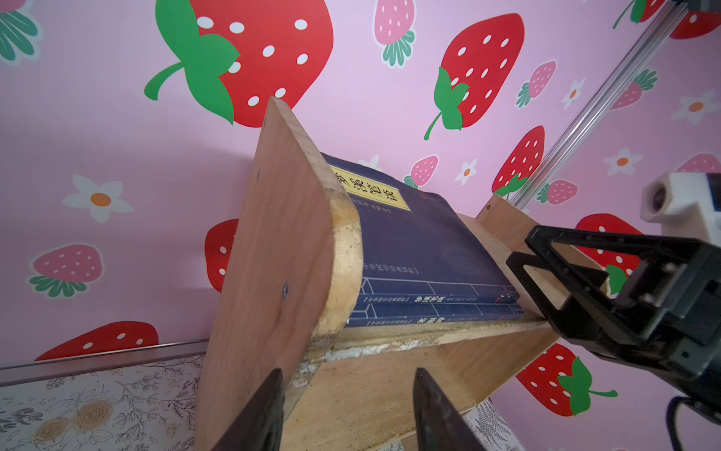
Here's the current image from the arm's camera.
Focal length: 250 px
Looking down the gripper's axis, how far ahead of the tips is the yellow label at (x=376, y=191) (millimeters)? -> Approx. 153 millimeters.
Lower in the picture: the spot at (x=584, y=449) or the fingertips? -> In the picture, the spot at (x=584, y=449) appears lower than the fingertips.
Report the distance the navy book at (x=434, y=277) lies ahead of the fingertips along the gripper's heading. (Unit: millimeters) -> About 79 millimeters along the axis.
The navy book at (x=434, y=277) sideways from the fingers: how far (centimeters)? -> Best guess: 5.9 centimeters right.
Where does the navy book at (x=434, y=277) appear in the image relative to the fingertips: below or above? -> The navy book at (x=434, y=277) appears above the fingertips in the image.
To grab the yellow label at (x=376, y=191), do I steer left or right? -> From what I can see, right.
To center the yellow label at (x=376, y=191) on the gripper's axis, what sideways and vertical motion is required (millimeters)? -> The gripper should go 26 millimeters right and 22 millimeters up.
